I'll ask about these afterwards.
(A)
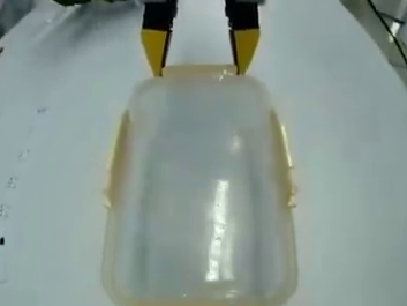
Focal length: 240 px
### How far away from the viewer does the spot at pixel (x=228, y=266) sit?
It's 18.8cm away.

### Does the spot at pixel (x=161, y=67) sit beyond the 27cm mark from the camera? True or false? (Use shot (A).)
false

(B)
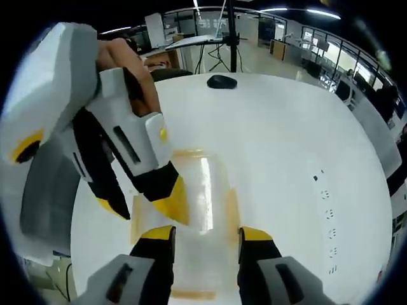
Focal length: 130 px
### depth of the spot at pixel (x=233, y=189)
Maybe 21.8cm.

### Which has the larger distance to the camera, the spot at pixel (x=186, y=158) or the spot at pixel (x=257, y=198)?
Farther: the spot at pixel (x=186, y=158)

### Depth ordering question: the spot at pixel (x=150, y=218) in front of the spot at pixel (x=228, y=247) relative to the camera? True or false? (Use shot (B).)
false

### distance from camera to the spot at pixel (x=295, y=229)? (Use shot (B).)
Close to 16.5cm.

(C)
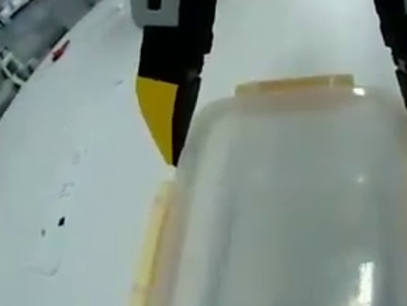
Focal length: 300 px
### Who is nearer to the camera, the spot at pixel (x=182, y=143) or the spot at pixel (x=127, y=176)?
The spot at pixel (x=182, y=143), I think.

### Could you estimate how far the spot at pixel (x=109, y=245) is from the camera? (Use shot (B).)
About 17.3cm from the camera.

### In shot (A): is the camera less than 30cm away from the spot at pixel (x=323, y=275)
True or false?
true

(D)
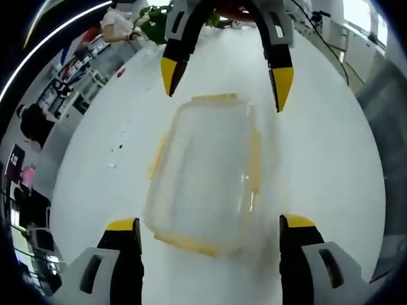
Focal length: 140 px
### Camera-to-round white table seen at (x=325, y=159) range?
Maybe 15.8cm.

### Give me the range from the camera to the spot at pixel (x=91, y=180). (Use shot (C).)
Approximately 29.9cm.

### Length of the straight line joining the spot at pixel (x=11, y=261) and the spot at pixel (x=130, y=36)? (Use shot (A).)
Roughly 41.2cm in a straight line.

